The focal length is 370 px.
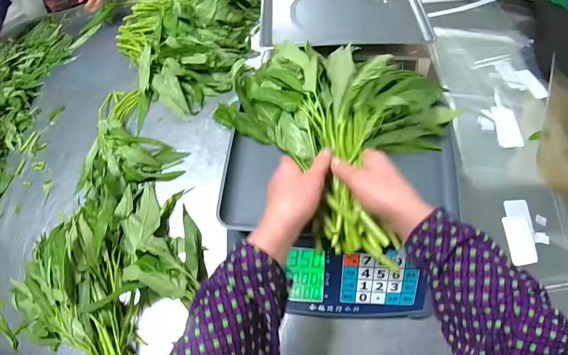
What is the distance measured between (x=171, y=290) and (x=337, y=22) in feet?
1.941

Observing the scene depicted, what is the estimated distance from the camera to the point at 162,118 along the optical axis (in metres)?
0.753

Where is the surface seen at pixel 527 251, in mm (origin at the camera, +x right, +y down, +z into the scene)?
(436, 126, 544)

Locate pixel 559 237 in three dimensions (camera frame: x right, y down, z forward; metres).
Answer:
(0.538, 0.105, 0.563)

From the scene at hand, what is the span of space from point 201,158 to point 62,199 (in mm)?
339

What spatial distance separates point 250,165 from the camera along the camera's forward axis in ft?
1.744

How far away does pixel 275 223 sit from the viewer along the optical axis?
37.5 cm

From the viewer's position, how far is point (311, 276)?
1.674 feet

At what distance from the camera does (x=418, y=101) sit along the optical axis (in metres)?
0.507

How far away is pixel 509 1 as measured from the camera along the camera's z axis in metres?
0.891

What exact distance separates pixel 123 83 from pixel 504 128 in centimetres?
89.8

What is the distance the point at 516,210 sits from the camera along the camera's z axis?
59.0 cm

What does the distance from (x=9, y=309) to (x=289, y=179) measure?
2.209 feet

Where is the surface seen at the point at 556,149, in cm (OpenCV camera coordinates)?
(59.2, -7.9, 64.1)

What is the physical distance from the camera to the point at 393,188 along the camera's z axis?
0.365 metres

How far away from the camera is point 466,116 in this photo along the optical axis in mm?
677

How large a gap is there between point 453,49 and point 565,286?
1.953 ft
